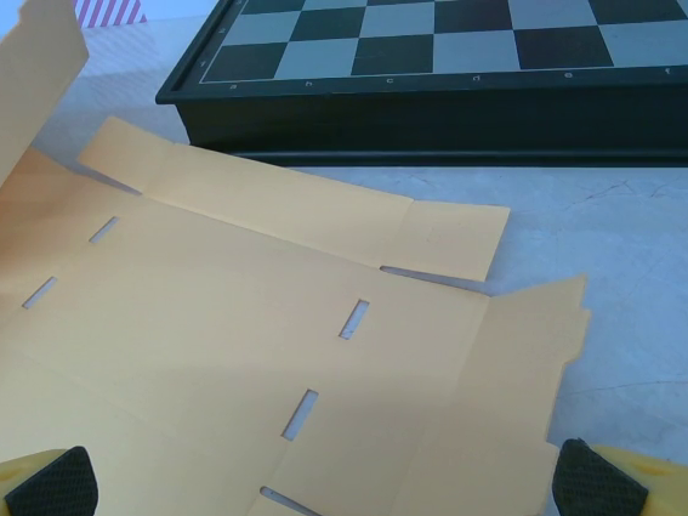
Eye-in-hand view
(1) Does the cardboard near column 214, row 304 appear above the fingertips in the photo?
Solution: yes
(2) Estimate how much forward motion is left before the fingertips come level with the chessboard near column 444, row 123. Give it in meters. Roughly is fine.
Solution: approximately 0.18 meters
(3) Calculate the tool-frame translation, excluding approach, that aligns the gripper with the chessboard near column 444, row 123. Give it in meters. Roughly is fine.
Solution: right: 0.06 meters, then up: 0.04 meters
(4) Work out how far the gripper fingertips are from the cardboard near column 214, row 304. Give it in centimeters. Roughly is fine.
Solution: approximately 13 centimeters
